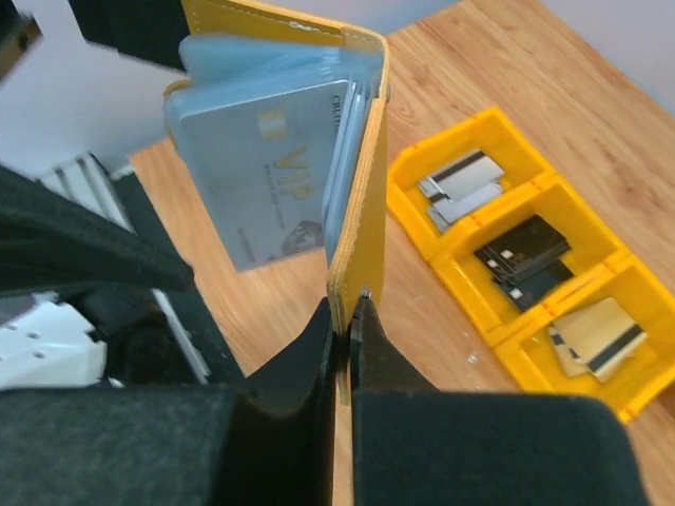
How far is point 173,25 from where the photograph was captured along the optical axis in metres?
0.166

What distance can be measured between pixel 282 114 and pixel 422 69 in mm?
614

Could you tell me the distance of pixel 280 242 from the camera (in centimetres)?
19.3

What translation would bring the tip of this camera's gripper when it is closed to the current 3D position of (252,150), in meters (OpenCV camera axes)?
(-0.033, -0.053, 0.006)

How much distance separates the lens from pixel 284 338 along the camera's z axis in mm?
530

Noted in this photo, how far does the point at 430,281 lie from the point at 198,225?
0.304 meters

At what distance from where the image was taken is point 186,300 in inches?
22.24

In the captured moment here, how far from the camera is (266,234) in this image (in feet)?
0.615

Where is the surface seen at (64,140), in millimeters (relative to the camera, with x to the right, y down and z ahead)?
(-355, -147, 613)

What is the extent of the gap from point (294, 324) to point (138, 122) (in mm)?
367

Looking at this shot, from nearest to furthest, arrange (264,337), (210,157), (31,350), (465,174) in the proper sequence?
(210,157), (31,350), (264,337), (465,174)

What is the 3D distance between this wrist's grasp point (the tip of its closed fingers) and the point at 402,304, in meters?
0.400

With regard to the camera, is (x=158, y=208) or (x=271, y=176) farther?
(x=158, y=208)

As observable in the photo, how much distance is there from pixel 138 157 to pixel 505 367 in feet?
1.813

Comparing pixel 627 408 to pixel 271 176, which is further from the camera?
pixel 627 408

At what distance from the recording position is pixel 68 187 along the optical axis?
2.063ft

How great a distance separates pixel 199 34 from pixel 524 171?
1.601 ft

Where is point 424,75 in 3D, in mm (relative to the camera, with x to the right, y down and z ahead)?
(134, -273, 687)

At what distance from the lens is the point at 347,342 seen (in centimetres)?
10.4

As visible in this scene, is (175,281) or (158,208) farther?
(158,208)

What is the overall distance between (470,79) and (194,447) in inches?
29.00

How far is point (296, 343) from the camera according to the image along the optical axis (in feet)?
0.341

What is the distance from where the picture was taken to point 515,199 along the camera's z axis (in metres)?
0.502

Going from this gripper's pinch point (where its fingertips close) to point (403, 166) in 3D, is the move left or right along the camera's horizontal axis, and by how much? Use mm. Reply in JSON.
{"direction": "right", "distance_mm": 76}

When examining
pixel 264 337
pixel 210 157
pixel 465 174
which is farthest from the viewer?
pixel 465 174

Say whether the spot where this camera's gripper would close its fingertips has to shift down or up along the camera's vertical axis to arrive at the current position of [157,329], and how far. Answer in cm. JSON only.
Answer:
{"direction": "down", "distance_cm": 5.1}

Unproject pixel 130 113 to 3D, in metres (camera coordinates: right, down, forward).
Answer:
(-0.281, -0.190, 0.633)
